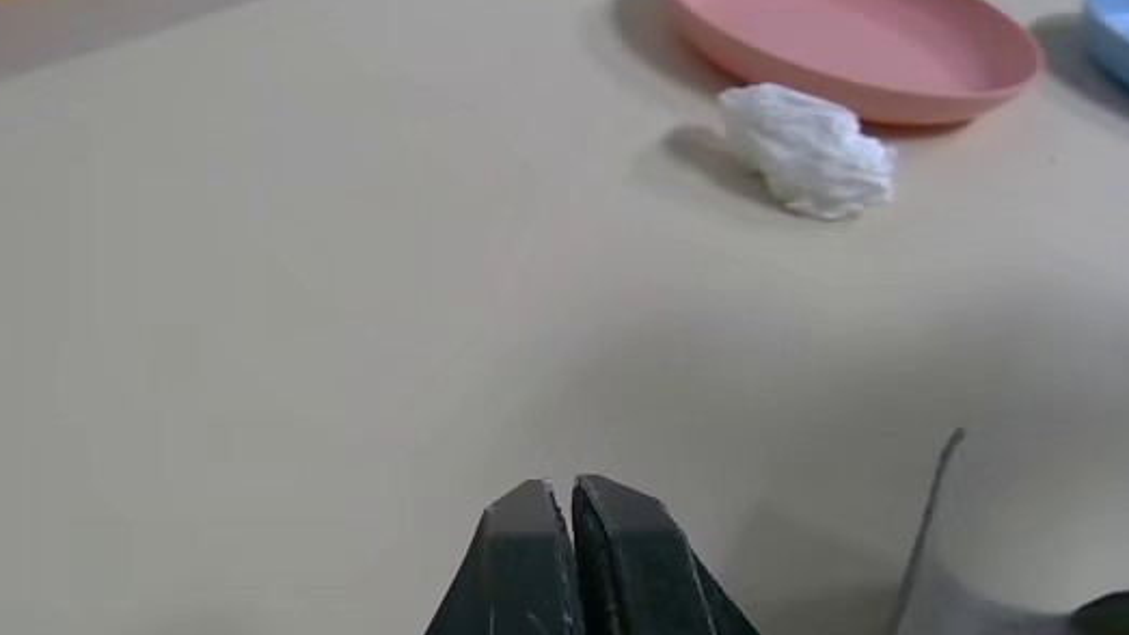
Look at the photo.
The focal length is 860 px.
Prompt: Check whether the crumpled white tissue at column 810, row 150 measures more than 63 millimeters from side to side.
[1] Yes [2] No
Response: 2

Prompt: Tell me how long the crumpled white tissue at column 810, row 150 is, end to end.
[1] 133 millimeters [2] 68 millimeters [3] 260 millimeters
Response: 2

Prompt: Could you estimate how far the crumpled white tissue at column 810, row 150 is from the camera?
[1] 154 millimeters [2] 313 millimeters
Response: 2

